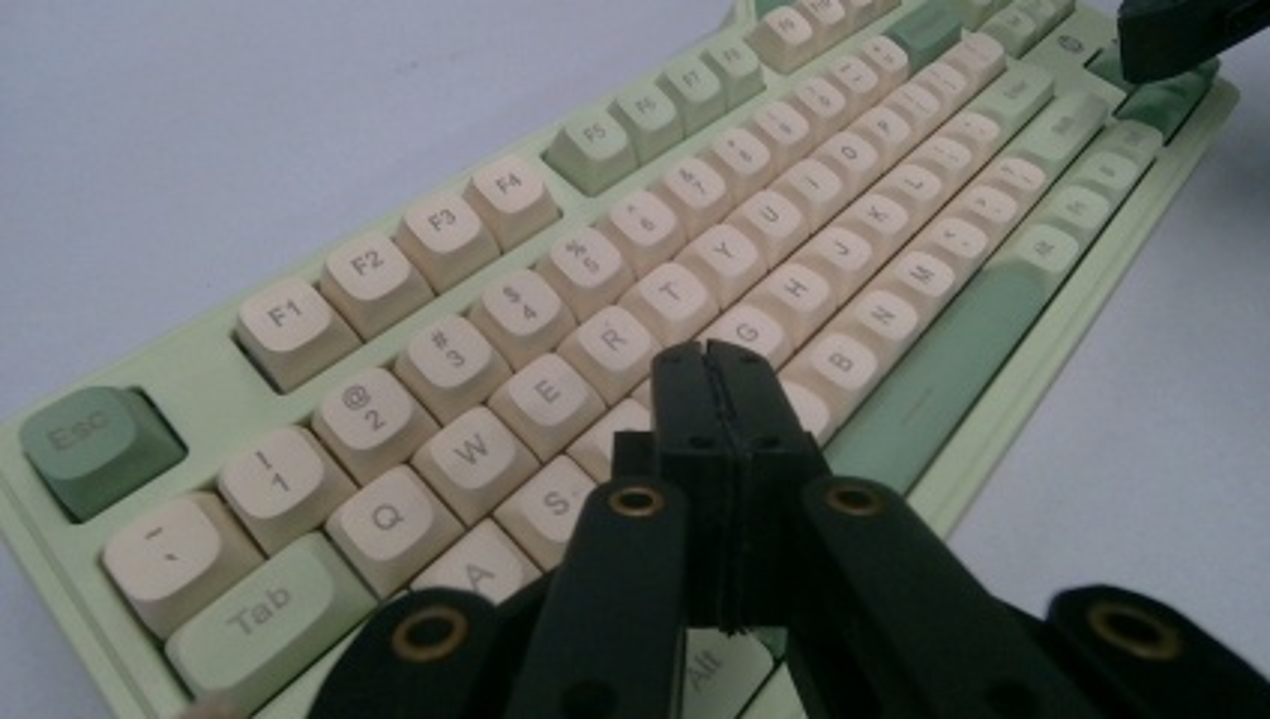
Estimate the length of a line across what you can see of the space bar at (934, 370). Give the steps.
Real size ≈ 1.7 cm
Edges: (912, 351), (971, 402)
Size in the image = √((971 − 912)² + (402 − 351)²) = 78 px
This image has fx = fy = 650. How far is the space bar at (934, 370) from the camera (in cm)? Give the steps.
Distance from the camera = focal length × real size / size in the image = 650 × 1.7 / 78 = 14.2 cm
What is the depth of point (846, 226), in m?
0.171
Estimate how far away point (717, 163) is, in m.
0.173
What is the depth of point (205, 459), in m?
0.120
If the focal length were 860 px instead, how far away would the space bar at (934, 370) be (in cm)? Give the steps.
Distance from the camera = focal length × real size / size in the image = 860 × 1.7 / 78 = 18.7 cm
